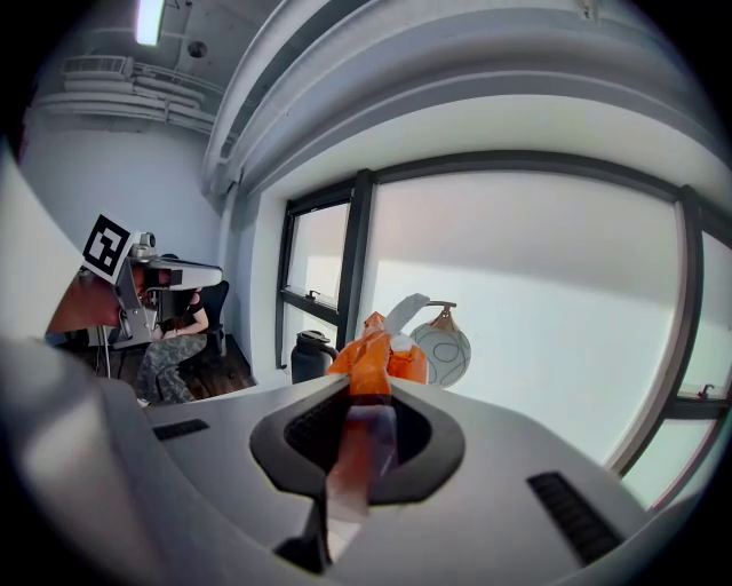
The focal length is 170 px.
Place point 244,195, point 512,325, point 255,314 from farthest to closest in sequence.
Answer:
point 244,195, point 255,314, point 512,325

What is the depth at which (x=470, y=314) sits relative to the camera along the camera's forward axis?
651 mm

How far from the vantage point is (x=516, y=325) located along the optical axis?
532mm

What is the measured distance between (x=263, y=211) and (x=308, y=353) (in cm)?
139.1

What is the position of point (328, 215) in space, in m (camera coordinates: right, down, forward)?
(-0.257, -0.533, 1.179)

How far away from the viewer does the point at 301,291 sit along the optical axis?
4.751 ft

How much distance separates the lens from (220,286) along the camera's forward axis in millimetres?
1420

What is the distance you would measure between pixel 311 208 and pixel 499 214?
1.218 meters

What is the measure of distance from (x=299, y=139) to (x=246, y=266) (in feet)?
3.924

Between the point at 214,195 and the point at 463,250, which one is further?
the point at 214,195

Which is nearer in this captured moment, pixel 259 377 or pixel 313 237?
pixel 313 237

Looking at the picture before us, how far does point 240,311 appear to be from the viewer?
164.0 centimetres

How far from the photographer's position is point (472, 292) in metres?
0.646

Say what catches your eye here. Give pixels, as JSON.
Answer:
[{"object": "pack", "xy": [372, 359]}]

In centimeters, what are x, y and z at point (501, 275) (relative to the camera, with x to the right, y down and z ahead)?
(54.2, -5.4, 57.2)

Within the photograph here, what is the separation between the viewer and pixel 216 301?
53.91 inches

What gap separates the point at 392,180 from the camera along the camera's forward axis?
859 millimetres
